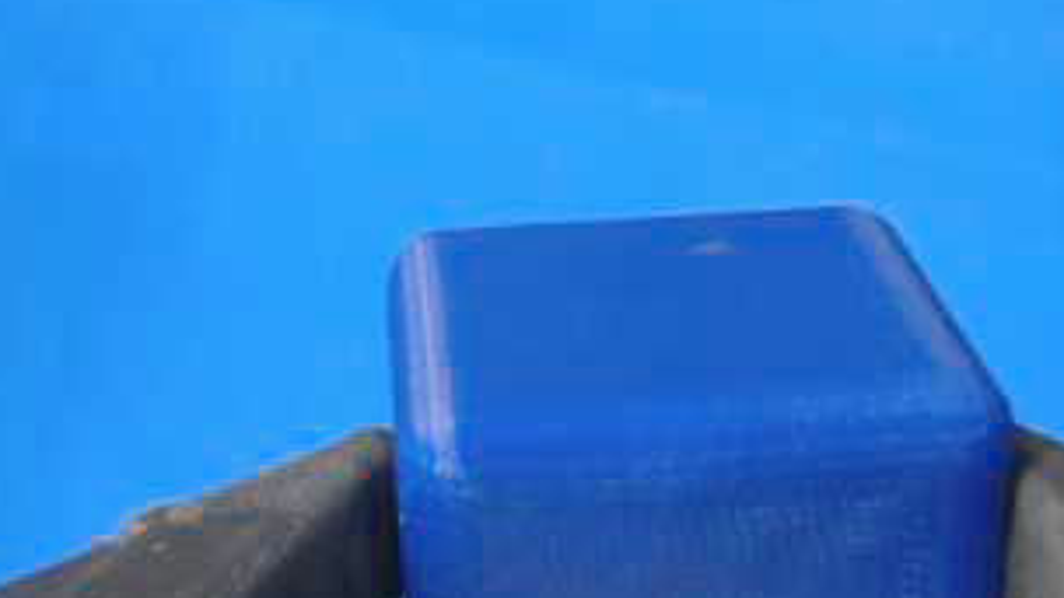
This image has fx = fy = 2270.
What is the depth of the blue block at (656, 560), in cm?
13.9
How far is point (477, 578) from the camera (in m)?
0.136
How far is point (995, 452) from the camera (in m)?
0.137
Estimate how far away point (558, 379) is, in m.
0.140
